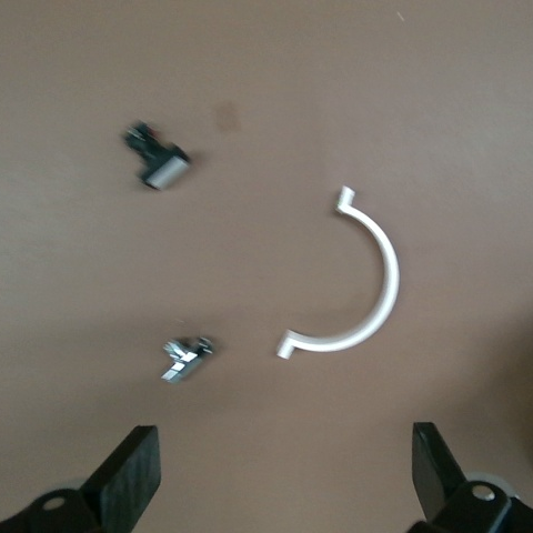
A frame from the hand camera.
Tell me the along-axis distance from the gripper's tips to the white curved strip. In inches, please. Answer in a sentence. Measured along the approach axis, the fingertips are short of the white curved strip by 11.8 inches.
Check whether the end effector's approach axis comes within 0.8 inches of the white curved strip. nope
